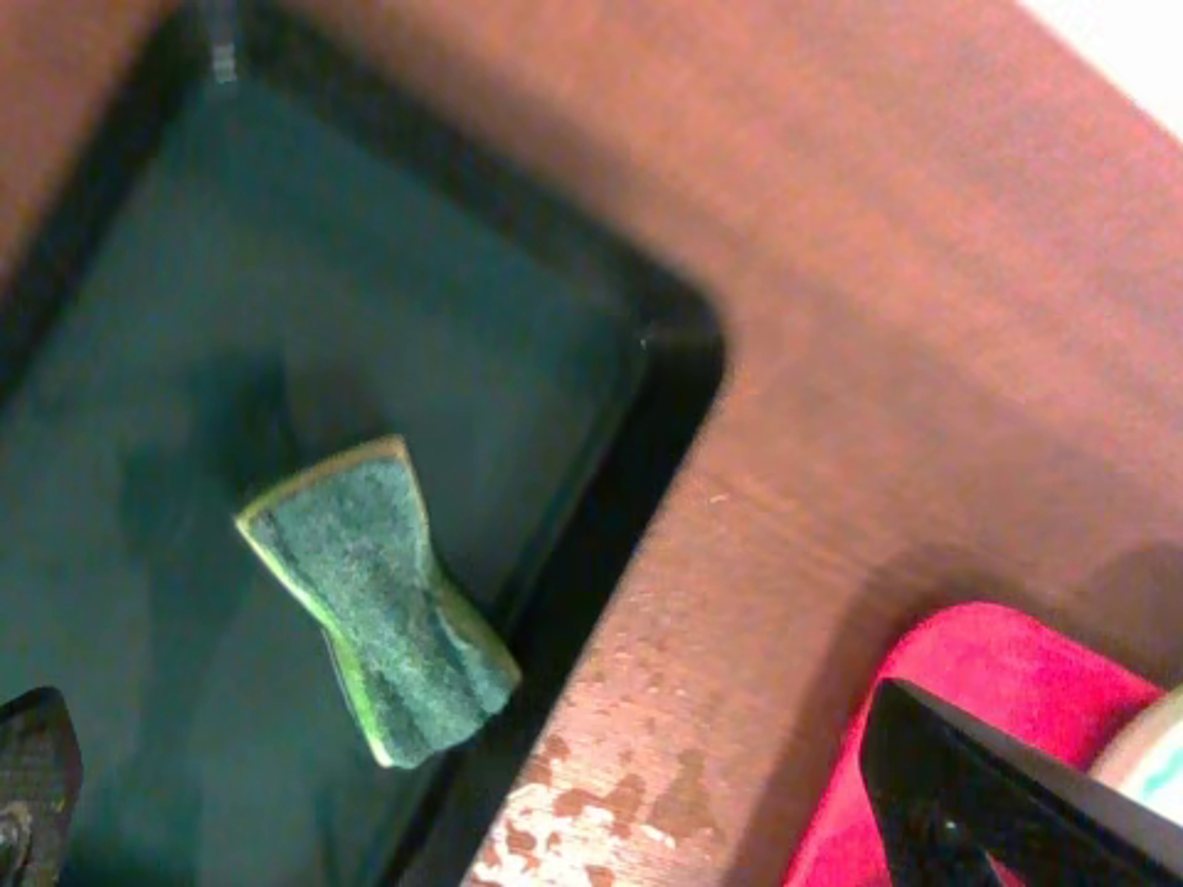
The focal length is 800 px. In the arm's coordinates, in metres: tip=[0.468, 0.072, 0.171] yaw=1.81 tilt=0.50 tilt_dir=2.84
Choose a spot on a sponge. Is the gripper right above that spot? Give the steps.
Sponge: pixel (333, 528)
Where the gripper would land: (340, 549)
Gap right in the image: about -0.001 m
Gap up in the image: about 0.007 m
Image right, in the arm's axes = (cos(yaw), sin(yaw)) = (cos(1.81), sin(1.81)) = (-0.237, 0.972)
Image up, in the arm's axes = (-sin(yaw), cos(yaw)) = (-0.972, -0.237)
Move = gap right * image right + gap up * image up = -0.001 * (-0.237, 0.972) + 0.007 * (-0.972, -0.237) = (-0.007, -0.003) m
Target = tip + move = (0.468, 0.072) + (-0.007, -0.003) = (0.461, 0.069) m
Distance to move = sqrt((-0.007)^2 + (-0.003)^2) = 0.008 m
Lined up (within 0.02 m)? 0.008 < 0.02, so yes
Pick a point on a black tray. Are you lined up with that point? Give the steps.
Black tray: pixel (306, 282)
Where the gripper would land: (340, 549)
Gap right in the image: about -0.008 m
Gap up in the image: about 0.080 m
Image right, in the arm's axes = (cos(yaw), sin(yaw)) = (cos(1.81), sin(1.81)) = (-0.237, 0.972)
Image up, in the arm's axes = (-sin(yaw), cos(yaw)) = (-0.972, -0.237)
Move = gap right * image right + gap up * image up = -0.008 * (-0.237, 0.972) + 0.080 * (-0.972, -0.237) = (-0.076, -0.027) m
Target = tip + move = (0.468, 0.072) + (-0.076, -0.027) = (0.392, 0.045) m
Distance to move = sqrt((-0.076)^2 + (-0.027)^2) = 0.081 m
Lined up (within 0.02 m)? 0.081 >= 0.02, so no
